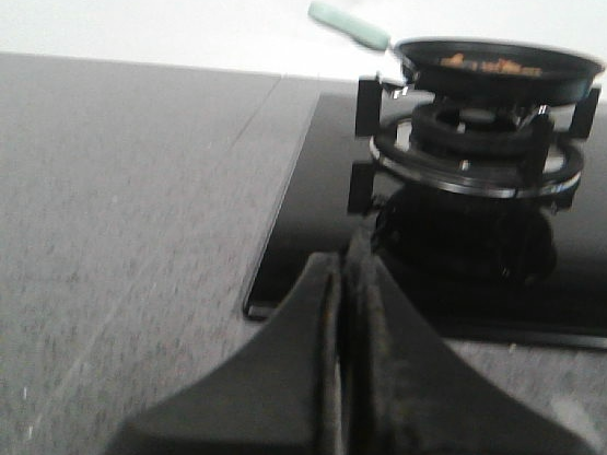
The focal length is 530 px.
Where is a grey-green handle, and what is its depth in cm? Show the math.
Position in the image: (368, 35)
Edge pixels: (309, 6), (389, 45)
Apparent size = √((389 − 309)² + (45 − 6)²) = 89 px
Actual size ≈ 6.3 cm
Distance from the camera = focal length × actual size / apparent size = 530 × 6.3 / 89 = 37.5 cm
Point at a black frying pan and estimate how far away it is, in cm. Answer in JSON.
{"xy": [562, 80], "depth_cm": 36.6}
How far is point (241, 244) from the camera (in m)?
0.32
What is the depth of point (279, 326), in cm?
8.8
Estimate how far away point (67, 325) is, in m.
0.24
